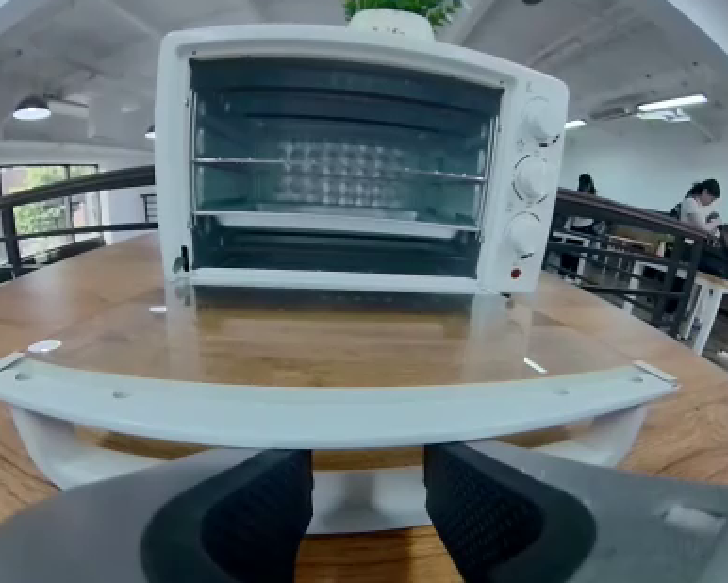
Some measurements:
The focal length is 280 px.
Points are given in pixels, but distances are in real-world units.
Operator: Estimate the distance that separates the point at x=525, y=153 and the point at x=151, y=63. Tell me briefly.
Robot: Estimated: 559.4 centimetres.
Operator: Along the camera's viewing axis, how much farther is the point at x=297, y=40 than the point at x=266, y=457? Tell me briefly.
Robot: 12.4 centimetres.
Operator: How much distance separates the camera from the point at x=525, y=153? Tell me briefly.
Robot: 25.9 centimetres.
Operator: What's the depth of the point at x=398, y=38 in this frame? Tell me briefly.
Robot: 21.0 centimetres or so.
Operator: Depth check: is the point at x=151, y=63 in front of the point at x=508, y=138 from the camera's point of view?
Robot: no
